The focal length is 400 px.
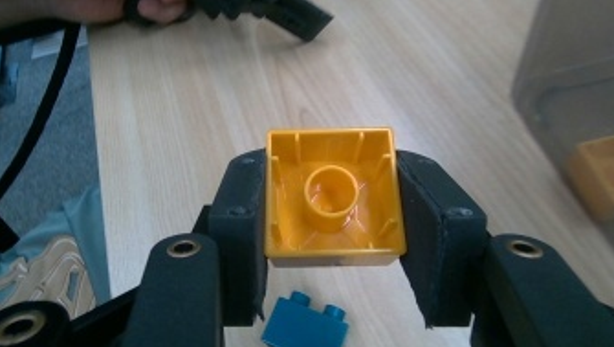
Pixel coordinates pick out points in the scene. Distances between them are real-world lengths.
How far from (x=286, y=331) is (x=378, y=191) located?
0.088m

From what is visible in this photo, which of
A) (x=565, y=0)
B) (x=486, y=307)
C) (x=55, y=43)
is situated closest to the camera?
(x=486, y=307)

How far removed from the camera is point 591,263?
0.180 metres

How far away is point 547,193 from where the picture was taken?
199 mm

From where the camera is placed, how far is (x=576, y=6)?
0.510 feet

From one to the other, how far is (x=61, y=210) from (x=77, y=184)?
0.784m

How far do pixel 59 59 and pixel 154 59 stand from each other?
4.38 inches

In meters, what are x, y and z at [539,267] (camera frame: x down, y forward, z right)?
(0.015, 0.065, 0.037)

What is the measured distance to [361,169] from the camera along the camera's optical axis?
0.114m

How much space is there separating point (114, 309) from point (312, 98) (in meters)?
0.196

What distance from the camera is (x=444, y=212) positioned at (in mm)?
74

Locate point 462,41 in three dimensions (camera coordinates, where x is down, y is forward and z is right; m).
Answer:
(-0.086, 0.257, 0.101)

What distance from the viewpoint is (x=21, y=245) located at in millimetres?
307

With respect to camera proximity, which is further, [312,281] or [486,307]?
[312,281]

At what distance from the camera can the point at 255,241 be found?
0.249 feet

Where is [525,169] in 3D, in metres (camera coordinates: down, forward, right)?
(-0.002, 0.207, 0.112)

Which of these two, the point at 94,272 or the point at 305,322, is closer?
the point at 305,322

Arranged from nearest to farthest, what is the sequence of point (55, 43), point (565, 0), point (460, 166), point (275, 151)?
point (275, 151), point (565, 0), point (460, 166), point (55, 43)

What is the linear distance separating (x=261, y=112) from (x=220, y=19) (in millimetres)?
100

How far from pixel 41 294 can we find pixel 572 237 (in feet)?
1.034

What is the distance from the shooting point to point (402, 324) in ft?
0.575

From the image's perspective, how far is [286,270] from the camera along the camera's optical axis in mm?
193

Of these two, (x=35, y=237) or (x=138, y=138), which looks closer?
(x=138, y=138)
